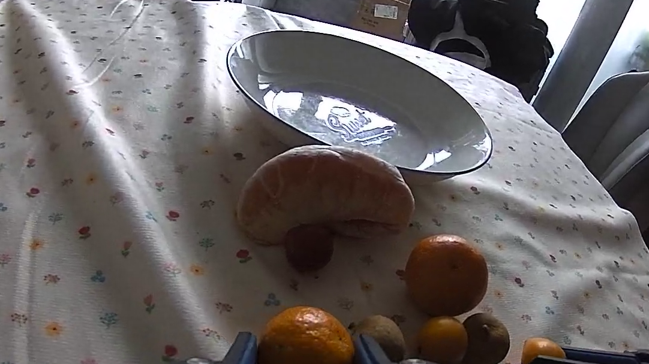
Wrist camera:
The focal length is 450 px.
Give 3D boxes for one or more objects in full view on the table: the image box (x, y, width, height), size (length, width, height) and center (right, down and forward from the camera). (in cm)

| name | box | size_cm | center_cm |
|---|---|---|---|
| brown round nut | [284, 225, 49, 47] | [2.3, 1.8, 1.9] | [-0.9, 3.5, 22.1] |

